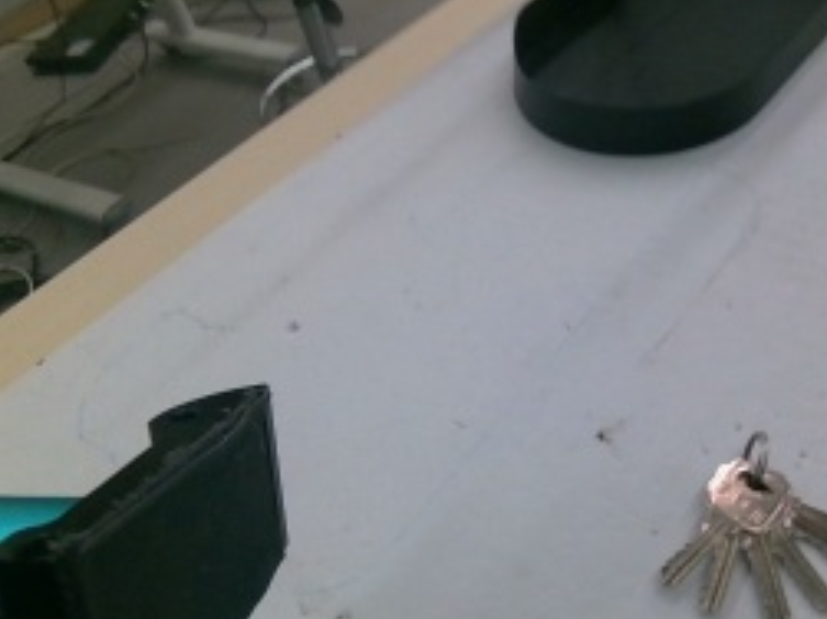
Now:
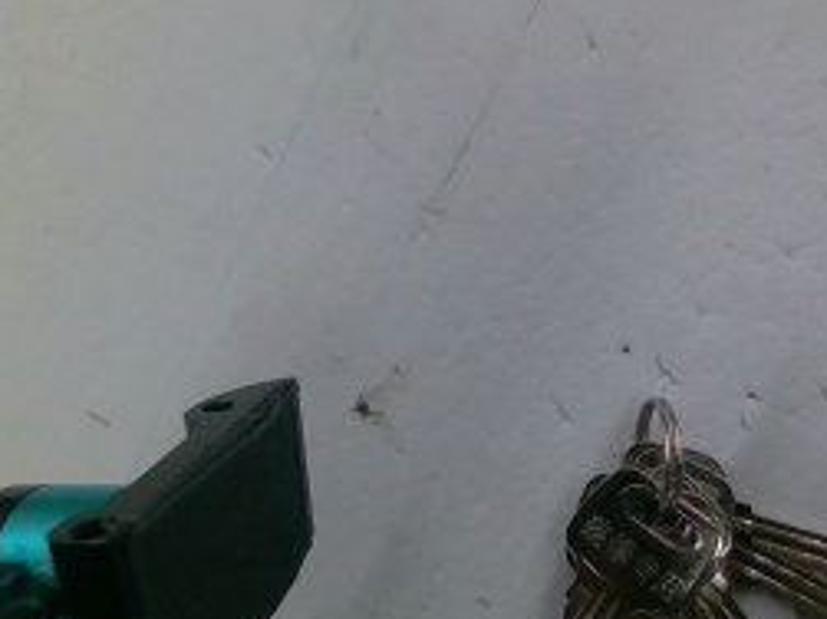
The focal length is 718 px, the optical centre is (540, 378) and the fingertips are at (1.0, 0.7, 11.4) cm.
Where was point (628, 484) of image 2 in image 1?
[740, 469]
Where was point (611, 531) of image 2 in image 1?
[728, 488]
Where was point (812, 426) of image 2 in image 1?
out of view
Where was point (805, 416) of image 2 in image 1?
out of view
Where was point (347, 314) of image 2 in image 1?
[599, 395]
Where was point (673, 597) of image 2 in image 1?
[760, 522]
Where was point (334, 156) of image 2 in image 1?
[601, 332]
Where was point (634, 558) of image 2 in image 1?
[740, 501]
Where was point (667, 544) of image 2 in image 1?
[759, 497]
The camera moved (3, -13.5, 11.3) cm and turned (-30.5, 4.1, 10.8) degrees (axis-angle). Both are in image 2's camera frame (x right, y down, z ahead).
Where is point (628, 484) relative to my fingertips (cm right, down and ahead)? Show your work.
Same point in image 1: (740, 469)
Lens distortion: small
Without the rotation = (740, 469) rotated by (30.5, -4.1, -10.8) degrees = (676, 34)
Parallax in y = 34 − 484 = -450 px
Pixels from centre = 34 − 378 = -344 px
Depth = (focal length × move down − pixels from centre × move ahead) / parallax = (718 × (-13.5) − (-344) × 11.3) / (-450) = (-9693 − (-3887.2)) / (-450) = -5805.8 / (-450) = 12.9 cm
Right of the camera = (x − centre x) × depth / focal length = (628 − 540) × 12.9 / 718 = 1.6 cm
Down from the camera = (y − centre y) × depth / focal length = (484 − 378) × 12.9 / 718 = 1.9 cm
Offset = (right, down, depth) − fingertips = (1.6, 1.9, 12.9) − (1.0, 0.7, 11.4) = (0.6, 1.2, 1.5) cm
Would closing now pinch that exact spot? maybe
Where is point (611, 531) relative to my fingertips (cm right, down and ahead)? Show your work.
Same point in image 1: (728, 488)
Lens distortion: small
Without the rotation = (728, 488) rotated by (30.5, -4.1, -10.8) degrees = (665, 58)
Parallax in y = 58 − 531 = -473 px
Pixels from centre = 58 − 378 = -320 px
Depth = (focal length × move down − pixels from centre × move ahead) / parallax = (718 × (-13.5) − (-320) × 11.3) / (-473) = (-9693 − (-3616)) / (-473) = -6077 / (-473) = 12.8 cm
Right of the camera = (x − centre x) × depth / focal length = (611 − 540) × 12.8 / 718 = 1.3 cm
Down from the camera = (y − centre y) × depth / focal length = (531 − 378) × 12.8 / 718 = 2.7 cm
Offset = (right, down, depth) − fingertips = (1.3, 2.7, 12.8) − (1.0, 0.7, 11.4) = (0.3, 2.0, 1.4) cm
Would closing now pinch that exact spot? no
